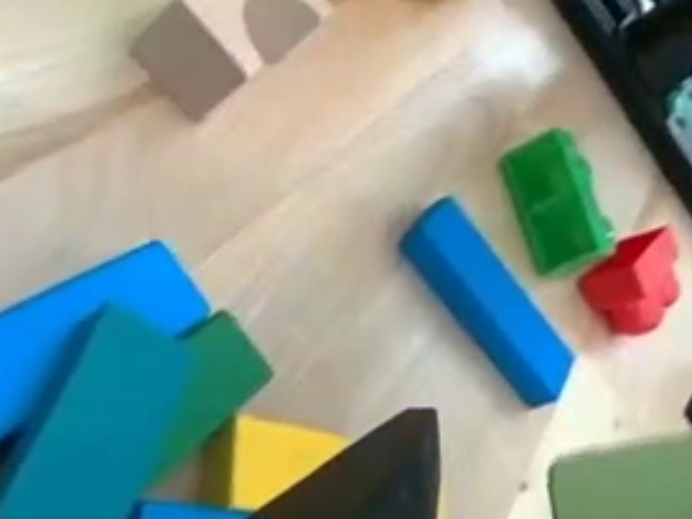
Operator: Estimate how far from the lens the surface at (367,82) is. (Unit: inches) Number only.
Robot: 13.7
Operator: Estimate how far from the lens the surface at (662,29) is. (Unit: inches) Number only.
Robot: 19.4
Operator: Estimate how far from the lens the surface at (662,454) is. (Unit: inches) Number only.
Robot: 3.3
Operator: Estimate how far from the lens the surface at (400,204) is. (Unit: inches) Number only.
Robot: 13.1
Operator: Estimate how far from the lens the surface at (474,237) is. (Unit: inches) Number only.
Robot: 12.9
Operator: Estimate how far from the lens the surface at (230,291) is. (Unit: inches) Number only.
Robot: 10.3
